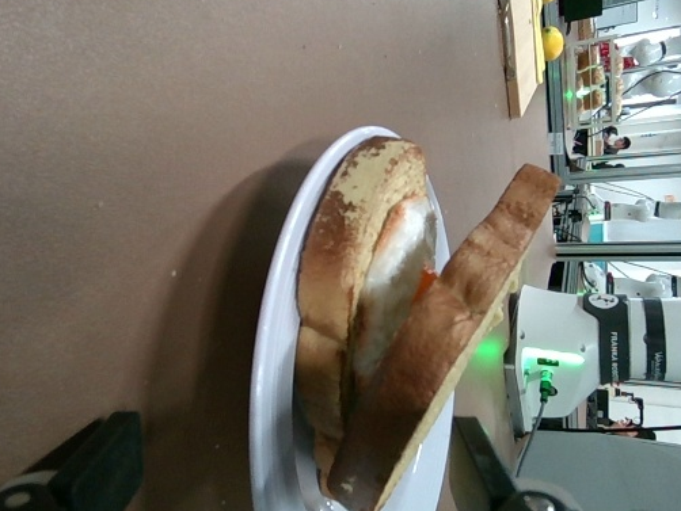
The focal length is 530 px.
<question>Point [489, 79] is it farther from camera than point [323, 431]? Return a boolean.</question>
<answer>True</answer>
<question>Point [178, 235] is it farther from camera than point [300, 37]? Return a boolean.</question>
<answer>False</answer>
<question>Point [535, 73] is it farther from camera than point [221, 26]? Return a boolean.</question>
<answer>True</answer>
